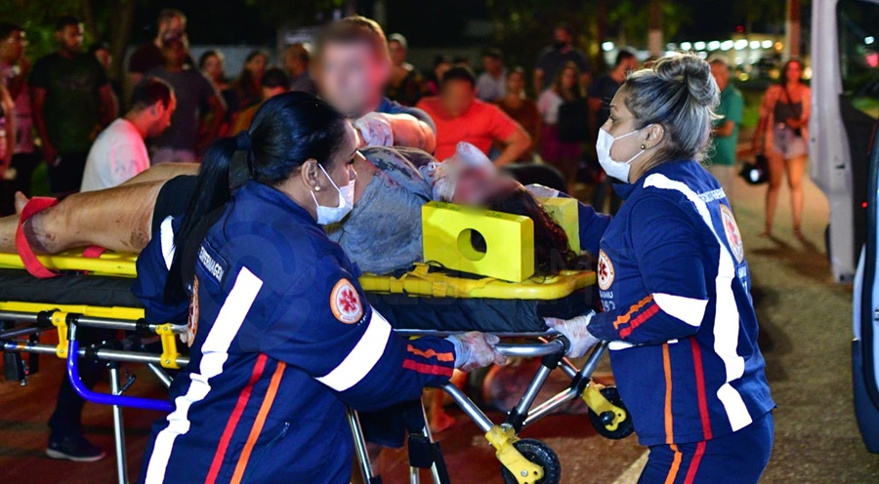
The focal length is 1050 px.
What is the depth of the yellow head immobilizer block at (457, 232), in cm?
324.6
